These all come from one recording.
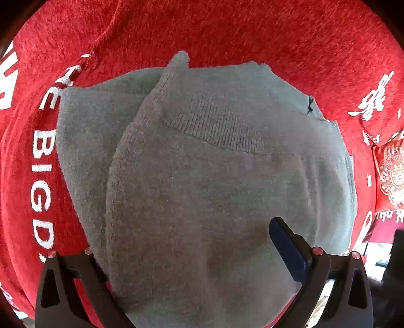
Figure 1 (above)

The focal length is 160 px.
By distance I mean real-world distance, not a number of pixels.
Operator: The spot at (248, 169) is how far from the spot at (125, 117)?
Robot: around 13.5 cm
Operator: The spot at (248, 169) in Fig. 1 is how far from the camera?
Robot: around 15.7 cm
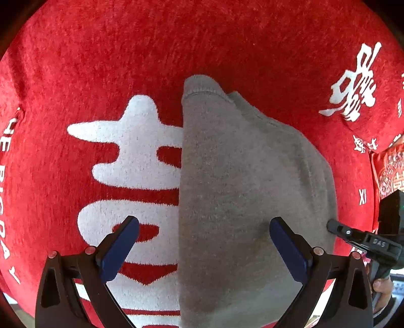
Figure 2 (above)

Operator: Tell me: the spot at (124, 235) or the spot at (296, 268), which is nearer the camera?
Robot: the spot at (296, 268)
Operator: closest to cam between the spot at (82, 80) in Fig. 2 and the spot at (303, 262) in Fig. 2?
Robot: the spot at (303, 262) in Fig. 2
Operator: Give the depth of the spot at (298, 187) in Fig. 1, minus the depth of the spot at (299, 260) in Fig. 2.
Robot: 10.3 cm
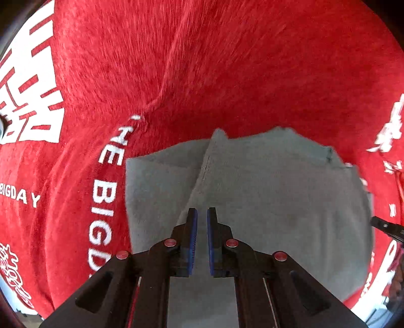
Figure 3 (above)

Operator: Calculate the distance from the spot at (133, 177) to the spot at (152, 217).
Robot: around 4.4 cm
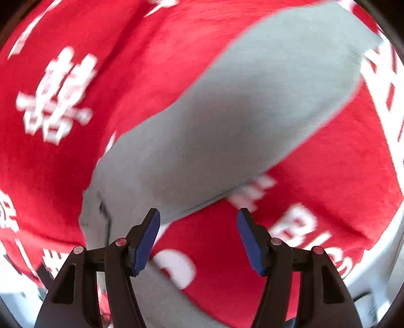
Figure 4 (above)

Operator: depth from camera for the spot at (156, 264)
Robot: around 15.8 cm
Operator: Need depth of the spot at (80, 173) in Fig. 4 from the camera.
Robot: around 28.7 cm
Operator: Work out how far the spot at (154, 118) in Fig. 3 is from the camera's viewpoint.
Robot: around 17.6 cm
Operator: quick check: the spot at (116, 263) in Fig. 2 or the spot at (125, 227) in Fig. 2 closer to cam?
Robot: the spot at (116, 263) in Fig. 2
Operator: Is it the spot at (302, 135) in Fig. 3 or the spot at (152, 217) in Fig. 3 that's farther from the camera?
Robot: the spot at (302, 135) in Fig. 3
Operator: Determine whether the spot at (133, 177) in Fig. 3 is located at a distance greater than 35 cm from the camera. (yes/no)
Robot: no
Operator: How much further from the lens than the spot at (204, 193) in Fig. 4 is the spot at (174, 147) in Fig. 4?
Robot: around 2.1 cm
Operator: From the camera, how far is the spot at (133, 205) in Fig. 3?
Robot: around 13.5 cm
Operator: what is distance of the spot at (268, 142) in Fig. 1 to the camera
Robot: around 17.6 cm
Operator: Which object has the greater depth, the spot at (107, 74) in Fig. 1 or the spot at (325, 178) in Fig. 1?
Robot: the spot at (325, 178) in Fig. 1
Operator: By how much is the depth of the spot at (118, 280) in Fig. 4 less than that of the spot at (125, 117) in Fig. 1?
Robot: 8.5 cm
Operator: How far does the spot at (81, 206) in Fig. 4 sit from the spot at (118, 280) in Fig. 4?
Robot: around 41.5 cm
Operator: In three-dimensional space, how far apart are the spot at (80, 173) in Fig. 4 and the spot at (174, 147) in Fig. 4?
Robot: around 28.4 cm
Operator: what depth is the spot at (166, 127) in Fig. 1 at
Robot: around 14.2 cm
